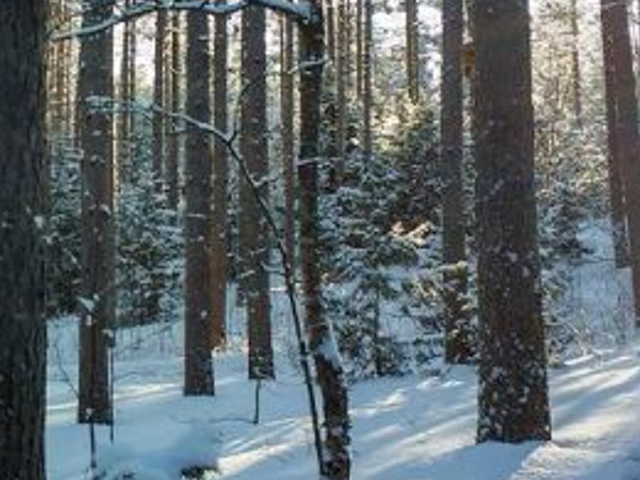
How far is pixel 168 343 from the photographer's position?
768 inches

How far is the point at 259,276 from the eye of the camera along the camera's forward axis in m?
12.2

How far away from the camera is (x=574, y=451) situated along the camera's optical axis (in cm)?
684

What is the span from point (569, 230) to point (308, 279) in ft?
53.5

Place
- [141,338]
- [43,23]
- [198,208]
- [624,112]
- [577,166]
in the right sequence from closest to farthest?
[43,23] → [198,208] → [624,112] → [141,338] → [577,166]

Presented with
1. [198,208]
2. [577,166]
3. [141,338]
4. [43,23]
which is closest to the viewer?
[43,23]

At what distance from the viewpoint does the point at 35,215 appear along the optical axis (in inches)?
143

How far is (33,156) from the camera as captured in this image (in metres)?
3.64

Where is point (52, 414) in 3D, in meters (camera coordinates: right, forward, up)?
(-3.01, 11.56, -1.97)

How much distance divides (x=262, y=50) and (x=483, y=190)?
18.7ft

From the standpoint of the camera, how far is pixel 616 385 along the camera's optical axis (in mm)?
9455

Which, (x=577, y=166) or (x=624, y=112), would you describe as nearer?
(x=624, y=112)

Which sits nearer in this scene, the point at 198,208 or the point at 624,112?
the point at 198,208

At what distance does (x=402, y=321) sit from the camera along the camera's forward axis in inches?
639

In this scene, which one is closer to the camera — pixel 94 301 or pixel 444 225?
pixel 94 301

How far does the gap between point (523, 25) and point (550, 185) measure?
14.2m

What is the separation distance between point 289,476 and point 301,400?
4634 millimetres

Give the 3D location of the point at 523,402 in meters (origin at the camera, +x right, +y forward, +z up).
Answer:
(1.32, 7.18, -1.06)

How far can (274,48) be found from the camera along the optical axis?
33255mm

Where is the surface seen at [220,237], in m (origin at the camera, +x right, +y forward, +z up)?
(-1.63, 16.81, 0.04)

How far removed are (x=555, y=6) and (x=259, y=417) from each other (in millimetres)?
22234

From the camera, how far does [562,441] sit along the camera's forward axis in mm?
7149

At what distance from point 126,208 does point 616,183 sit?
10301 millimetres
